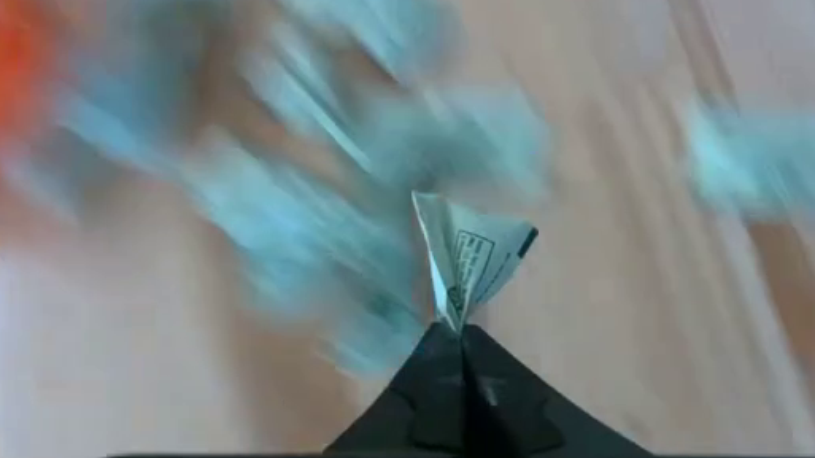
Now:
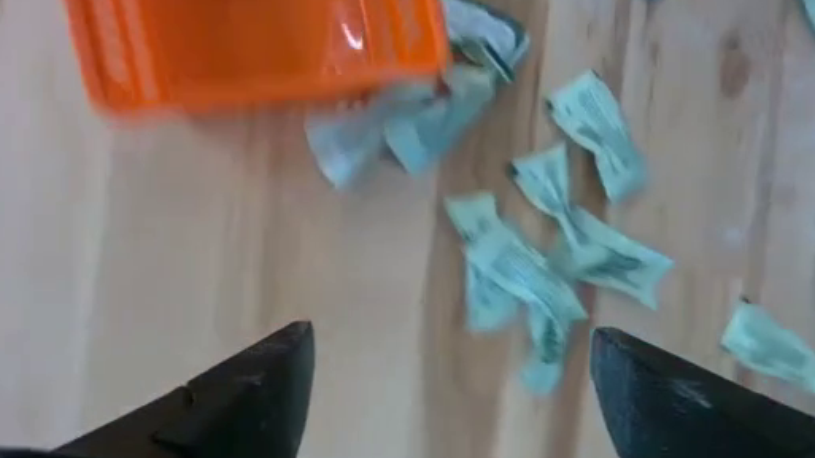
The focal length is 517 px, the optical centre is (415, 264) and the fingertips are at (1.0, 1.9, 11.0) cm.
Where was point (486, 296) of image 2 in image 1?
[272, 272]
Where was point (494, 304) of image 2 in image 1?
[282, 276]
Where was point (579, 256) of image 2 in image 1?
[371, 167]
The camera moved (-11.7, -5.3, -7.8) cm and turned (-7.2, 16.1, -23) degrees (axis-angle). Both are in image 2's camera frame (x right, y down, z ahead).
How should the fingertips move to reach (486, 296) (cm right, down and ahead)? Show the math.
Match in image 1: (272, 272)
Lens distortion: small
Corrected for the turn = (272, 272) rotated by (7.2, -16.1, 23) degrees = (122, 108)
Disparity in x = 122 - 486 = -364 px
Pixels from centre = 122 - 415 = -293 px
Depth = (focal length * move right - pixels from centre * move ahead) / disparity = (517 * (-11.7) - (-293) * (-7.8)) / (-364) = (-6048.9 - 2285.4) / (-364) = -8334.3 / (-364) = 22.9 cm
Right of the camera = (x - centre x) * depth / focal length = (486 - 415) * 22.9 / 517 = 3.1 cm
Down from the camera = (y - centre y) * depth / focal length = (296 - 264) * 22.9 / 517 = 1.4 cm
Offset = (right, down, depth) - fingertips = (3.1, 1.4, 22.9) - (1.0, 1.9, 11.0) = (2.1, -0.5, 11.9) cm
Between the fingers? no
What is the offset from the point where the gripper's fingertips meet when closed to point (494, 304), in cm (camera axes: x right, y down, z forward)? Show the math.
Match in image 1: (282, 276)
Lens distortion: small
Corrected for the turn = (282, 276) rotated by (7.2, -16.1, 23) degrees = (132, 118)
Disparity in x = 132 - 494 = -362 px
Pixels from centre = 132 - 415 = -283 px
Depth = (focal length * move right - pixels from centre * move ahead) / disparity = (517 * (-11.7) - (-283) * (-7.8)) / (-362) = (-6048.9 - 2207.4) / (-362) = -8256.3 / (-362) = 22.8 cm
Right of the camera = (x - centre x) * depth / focal length = (494 - 415) * 22.8 / 517 = 3.5 cm
Down from the camera = (y - centre y) * depth / focal length = (304 - 264) * 22.8 / 517 = 1.8 cm
Offset = (right, down, depth) - fingertips = (3.5, 1.8, 22.8) - (1.0, 1.9, 11.0) = (2.5, -0.1, 11.8) cm
Between the fingers? no
